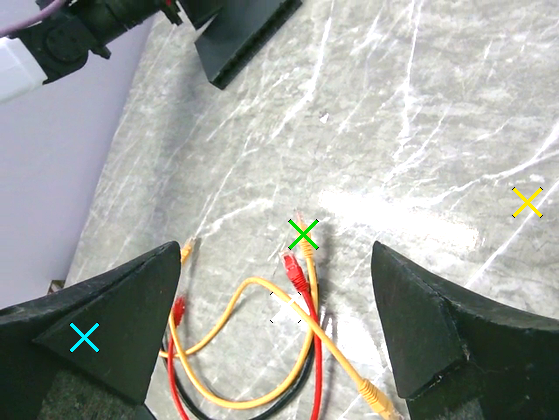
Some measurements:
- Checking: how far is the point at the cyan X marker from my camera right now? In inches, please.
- 3 inches
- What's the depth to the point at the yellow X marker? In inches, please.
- 10 inches
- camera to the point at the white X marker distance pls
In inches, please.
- 14 inches
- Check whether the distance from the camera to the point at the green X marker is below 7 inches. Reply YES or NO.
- NO
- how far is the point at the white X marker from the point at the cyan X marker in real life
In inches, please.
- 11 inches
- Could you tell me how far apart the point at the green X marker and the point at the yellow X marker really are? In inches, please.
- 7 inches
